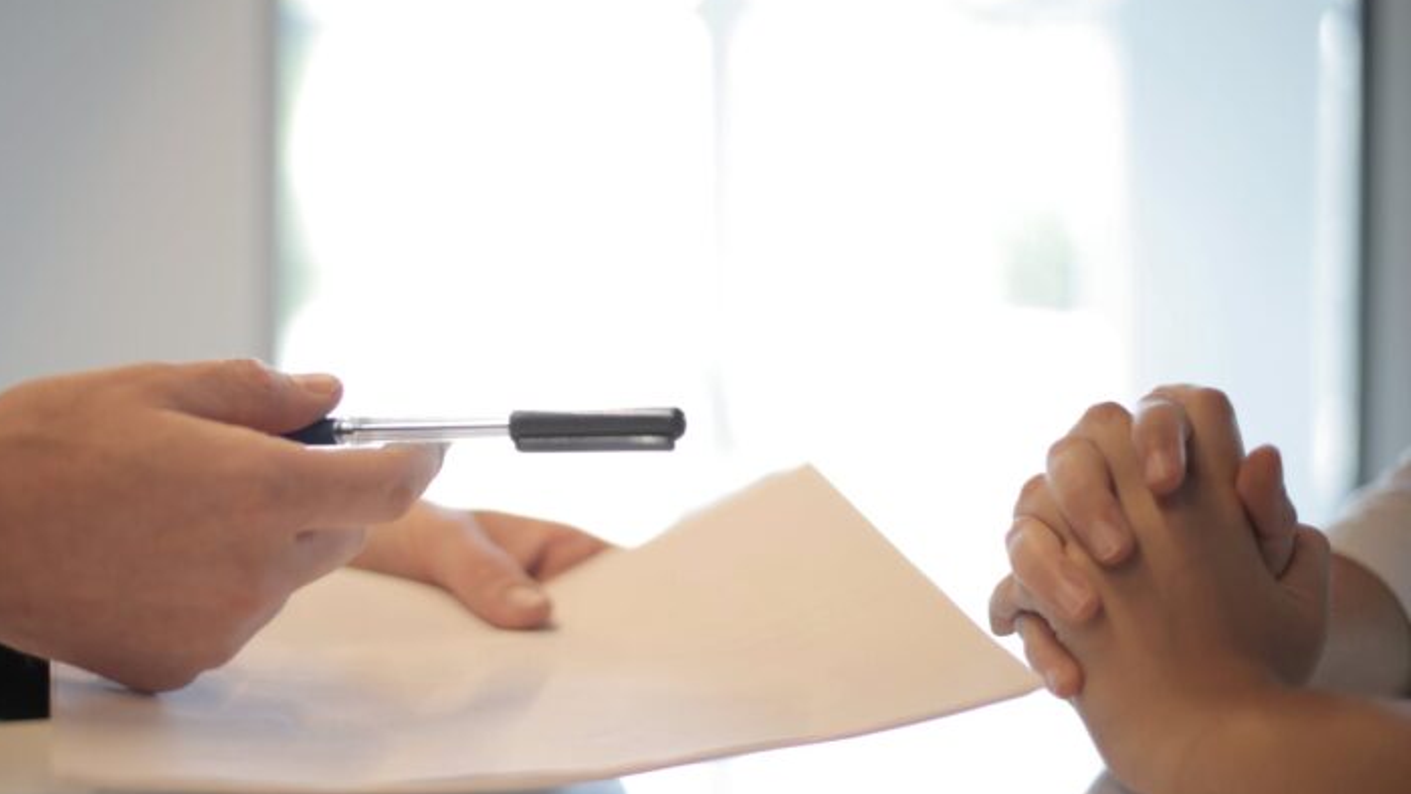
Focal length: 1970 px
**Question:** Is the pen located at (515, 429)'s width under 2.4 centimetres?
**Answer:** yes

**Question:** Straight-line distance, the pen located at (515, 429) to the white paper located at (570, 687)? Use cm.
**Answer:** Close to 7.6 centimetres.

